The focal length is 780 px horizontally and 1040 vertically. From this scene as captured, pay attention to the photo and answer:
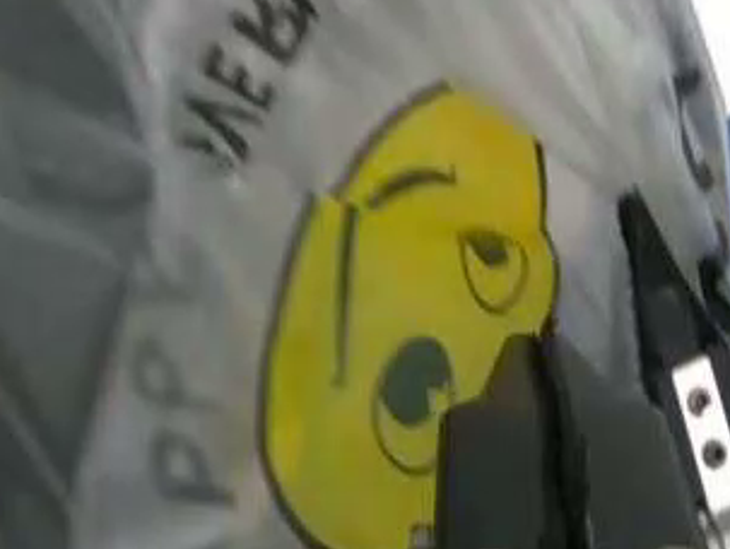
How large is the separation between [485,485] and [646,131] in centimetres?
10.1

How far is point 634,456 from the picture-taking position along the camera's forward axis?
0.342ft

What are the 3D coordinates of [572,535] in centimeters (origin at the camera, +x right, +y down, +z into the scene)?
(2.7, 2.5, 9.7)

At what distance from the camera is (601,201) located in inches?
7.66

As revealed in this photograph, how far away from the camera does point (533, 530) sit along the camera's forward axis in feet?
0.318

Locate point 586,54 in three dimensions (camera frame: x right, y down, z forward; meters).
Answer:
(0.050, -0.037, 0.174)

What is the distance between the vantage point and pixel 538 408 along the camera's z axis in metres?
0.115

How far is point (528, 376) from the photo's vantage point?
122 millimetres

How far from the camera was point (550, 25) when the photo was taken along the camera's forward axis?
0.570 feet

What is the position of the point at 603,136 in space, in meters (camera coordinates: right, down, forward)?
(0.057, -0.025, 0.184)

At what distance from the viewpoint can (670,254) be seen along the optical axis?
18.8 centimetres

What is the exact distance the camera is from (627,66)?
0.172 metres

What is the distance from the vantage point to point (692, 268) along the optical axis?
186 mm
